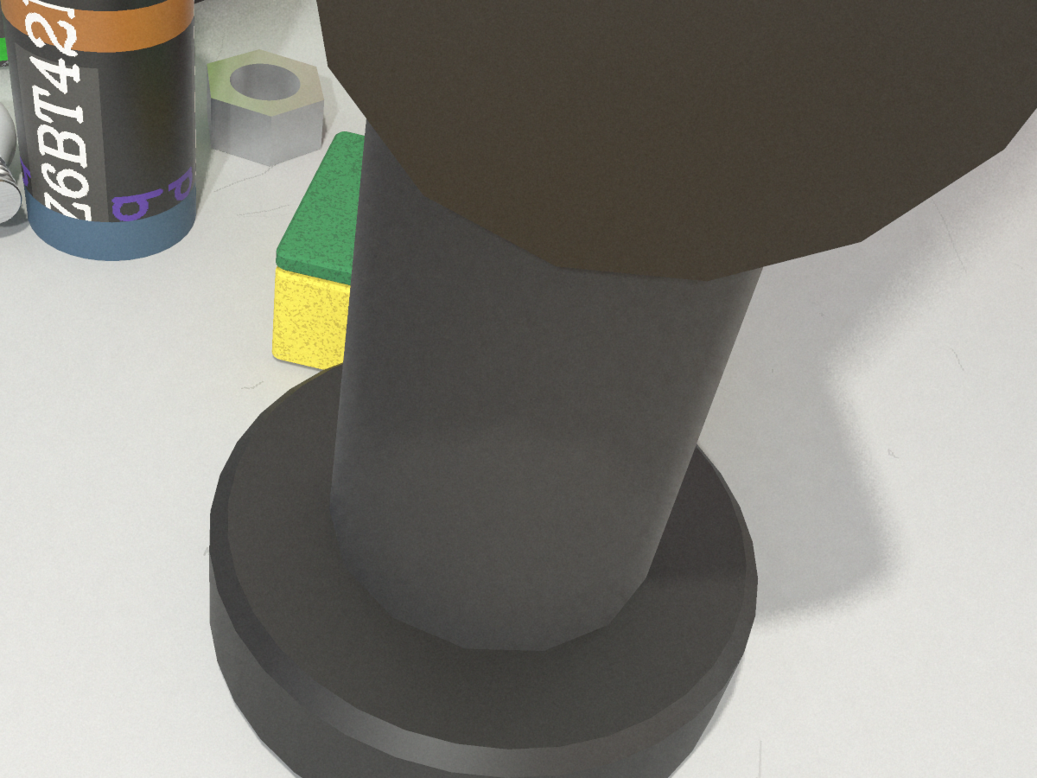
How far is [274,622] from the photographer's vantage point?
0.868ft

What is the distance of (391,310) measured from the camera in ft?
0.73

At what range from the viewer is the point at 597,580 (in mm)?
261

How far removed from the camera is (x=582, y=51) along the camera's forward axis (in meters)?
0.15

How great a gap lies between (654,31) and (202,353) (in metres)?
0.24

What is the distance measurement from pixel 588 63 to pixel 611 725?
0.15 meters

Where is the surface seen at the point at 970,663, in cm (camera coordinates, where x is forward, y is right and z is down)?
(33.3, 11.9, 7.2)

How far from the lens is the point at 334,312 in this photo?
35.4cm

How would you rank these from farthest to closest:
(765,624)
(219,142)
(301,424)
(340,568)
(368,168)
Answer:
1. (219,142)
2. (765,624)
3. (301,424)
4. (340,568)
5. (368,168)

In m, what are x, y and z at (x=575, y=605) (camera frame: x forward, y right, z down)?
(0.264, 0.012, 0.045)

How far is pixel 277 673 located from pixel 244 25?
1.076ft

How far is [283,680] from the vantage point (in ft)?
0.85

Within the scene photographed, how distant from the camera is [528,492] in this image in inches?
9.22

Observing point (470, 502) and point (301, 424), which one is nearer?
point (470, 502)

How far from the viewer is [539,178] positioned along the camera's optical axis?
16.6 centimetres

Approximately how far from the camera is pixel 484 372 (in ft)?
0.71

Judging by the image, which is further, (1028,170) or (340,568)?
(1028,170)

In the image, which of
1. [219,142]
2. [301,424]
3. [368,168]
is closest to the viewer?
[368,168]

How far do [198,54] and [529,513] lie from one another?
31.7cm

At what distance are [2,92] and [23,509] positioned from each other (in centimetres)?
19.5

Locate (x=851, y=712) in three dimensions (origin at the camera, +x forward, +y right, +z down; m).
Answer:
(0.315, 0.083, 0.081)

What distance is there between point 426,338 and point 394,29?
76mm

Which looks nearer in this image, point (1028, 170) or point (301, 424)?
point (301, 424)
